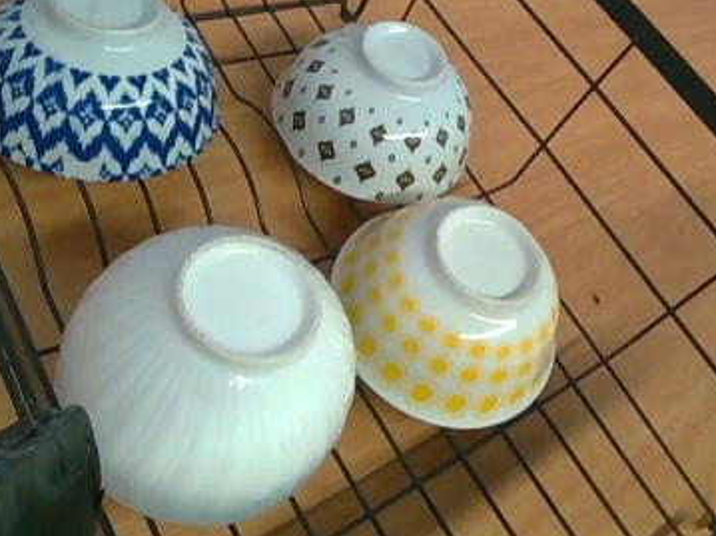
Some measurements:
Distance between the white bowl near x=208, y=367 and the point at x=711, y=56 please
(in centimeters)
59.6 centimeters
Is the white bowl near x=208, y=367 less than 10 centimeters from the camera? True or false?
false
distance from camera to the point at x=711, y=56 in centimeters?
67.8 centimeters
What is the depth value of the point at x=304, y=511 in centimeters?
34.6 centimeters
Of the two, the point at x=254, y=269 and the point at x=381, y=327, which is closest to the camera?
the point at x=254, y=269
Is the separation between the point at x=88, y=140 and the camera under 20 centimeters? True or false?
false
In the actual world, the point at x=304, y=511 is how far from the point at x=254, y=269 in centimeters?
11.4 centimeters
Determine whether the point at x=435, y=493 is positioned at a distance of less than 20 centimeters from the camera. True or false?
false
